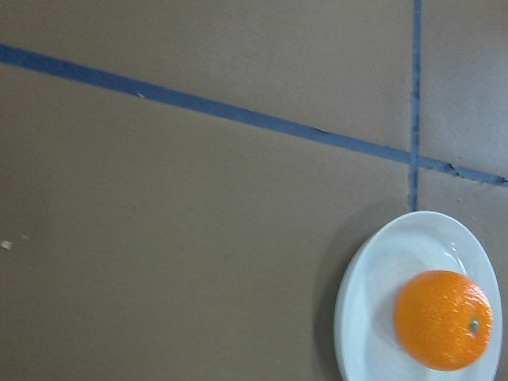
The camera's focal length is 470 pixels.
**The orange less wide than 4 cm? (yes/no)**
no

